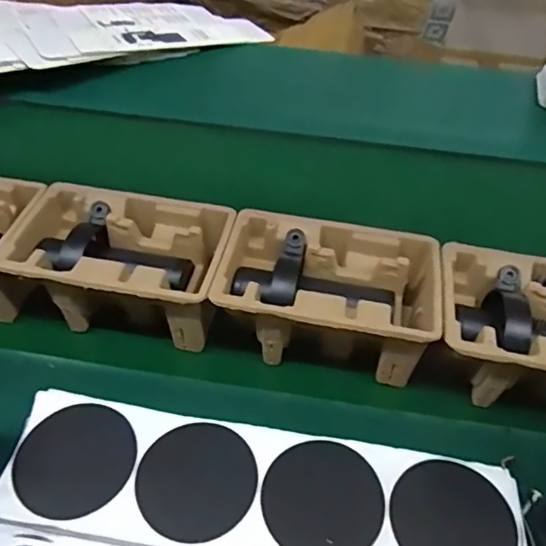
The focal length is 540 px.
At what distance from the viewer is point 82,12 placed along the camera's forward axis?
3.741 feet

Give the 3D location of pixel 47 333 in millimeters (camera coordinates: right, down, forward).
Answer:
(-263, 71, 631)

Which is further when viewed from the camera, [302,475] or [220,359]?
[220,359]

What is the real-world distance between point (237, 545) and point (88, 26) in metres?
1.047

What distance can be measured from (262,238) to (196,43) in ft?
2.132

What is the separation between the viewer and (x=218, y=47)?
1.116 m

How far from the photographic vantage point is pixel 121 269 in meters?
0.556

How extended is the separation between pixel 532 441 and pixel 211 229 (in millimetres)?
408

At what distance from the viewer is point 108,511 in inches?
16.31

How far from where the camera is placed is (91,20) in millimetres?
1111

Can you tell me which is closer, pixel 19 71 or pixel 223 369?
pixel 223 369

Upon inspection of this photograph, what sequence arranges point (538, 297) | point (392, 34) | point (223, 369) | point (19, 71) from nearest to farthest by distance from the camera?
1. point (538, 297)
2. point (223, 369)
3. point (19, 71)
4. point (392, 34)

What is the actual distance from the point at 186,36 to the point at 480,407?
0.930 metres

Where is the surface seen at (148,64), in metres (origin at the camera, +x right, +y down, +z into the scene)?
(-0.245, -0.410, 1.064)

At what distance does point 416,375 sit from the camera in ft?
1.961

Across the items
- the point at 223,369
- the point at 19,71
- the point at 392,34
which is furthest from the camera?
the point at 392,34

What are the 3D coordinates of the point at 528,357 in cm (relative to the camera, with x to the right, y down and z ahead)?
(23.5, 7.7, 49.8)

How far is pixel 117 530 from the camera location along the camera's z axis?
406 millimetres

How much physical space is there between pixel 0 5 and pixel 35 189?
26.26 inches

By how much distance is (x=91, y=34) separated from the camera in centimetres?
107.5

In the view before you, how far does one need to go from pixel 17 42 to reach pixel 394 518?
1.056 metres

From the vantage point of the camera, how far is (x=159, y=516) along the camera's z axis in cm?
41.3

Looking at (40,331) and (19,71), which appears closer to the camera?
(40,331)
